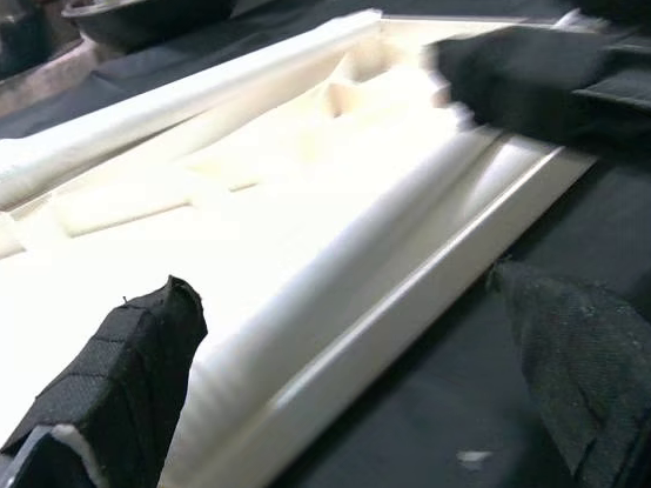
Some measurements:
- Depth reading at point (x=449, y=353)?
- 208 millimeters.
- Find the distance between point (x=557, y=248) and the camera.
- 238 millimeters.
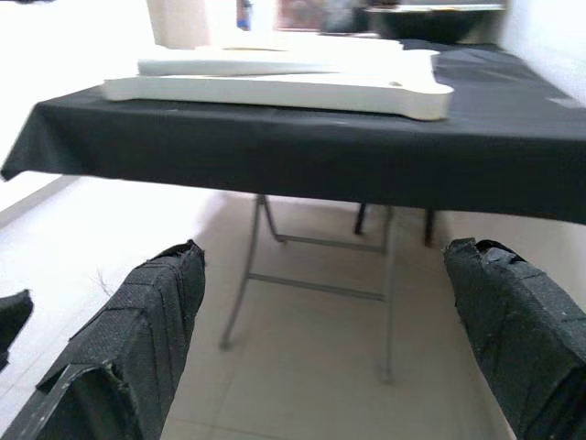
- Depth reading at point (x=187, y=327)?
- 89 millimeters.
- Find the distance between point (x=66, y=125) and the camera.
- 601 millimeters.
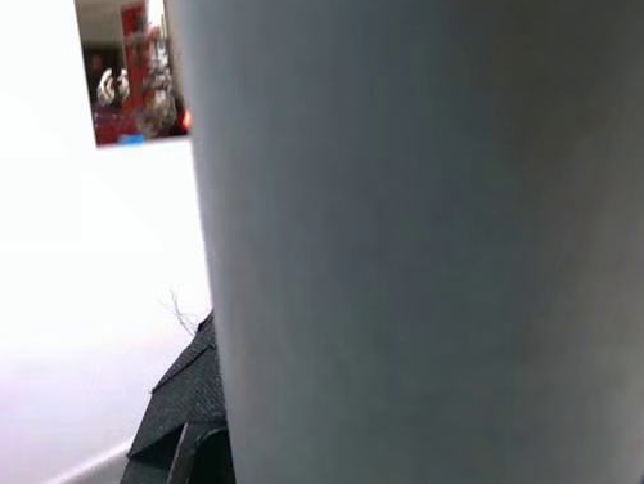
- Depth reading at point (x=618, y=339)?
- 51 millimeters.
- Find the distance between point (x=552, y=197) and the camera.
- 46 millimeters.
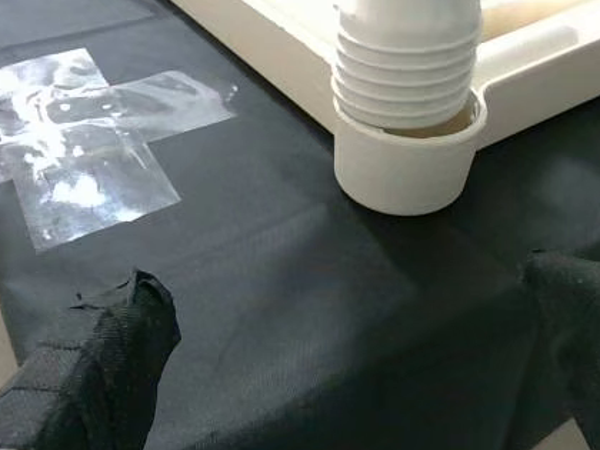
- Depth reading at point (x=132, y=106)?
- 267 millimeters.
- Find the distance between point (x=459, y=295) and the camera.
- 186 millimeters.
